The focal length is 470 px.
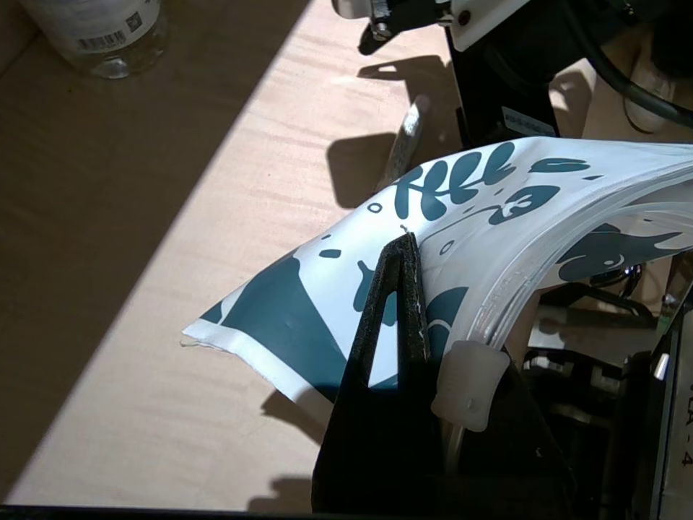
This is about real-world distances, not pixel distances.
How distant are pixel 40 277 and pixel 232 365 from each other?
0.379 feet

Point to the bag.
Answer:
(493, 209)

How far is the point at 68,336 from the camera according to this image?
0.807 ft

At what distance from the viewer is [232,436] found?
0.23 metres

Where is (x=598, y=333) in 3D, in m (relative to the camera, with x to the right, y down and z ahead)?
(0.429, 0.126, 0.763)

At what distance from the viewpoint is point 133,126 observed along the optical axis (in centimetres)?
29.5

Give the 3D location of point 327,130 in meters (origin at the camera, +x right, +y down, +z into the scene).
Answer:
(-0.011, -0.079, 0.294)

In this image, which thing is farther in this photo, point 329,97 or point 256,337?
point 329,97

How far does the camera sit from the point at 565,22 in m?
0.17

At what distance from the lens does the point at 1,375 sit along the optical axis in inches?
9.40

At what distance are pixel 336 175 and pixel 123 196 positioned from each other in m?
0.12

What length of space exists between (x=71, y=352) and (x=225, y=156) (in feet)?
0.44

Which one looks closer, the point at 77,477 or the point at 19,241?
the point at 77,477

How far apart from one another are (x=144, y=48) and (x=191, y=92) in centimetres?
3.7

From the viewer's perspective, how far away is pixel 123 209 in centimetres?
27.4

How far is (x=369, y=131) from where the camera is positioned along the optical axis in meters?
0.29

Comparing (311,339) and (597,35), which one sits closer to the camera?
(311,339)

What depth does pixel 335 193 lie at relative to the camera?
10.91 inches
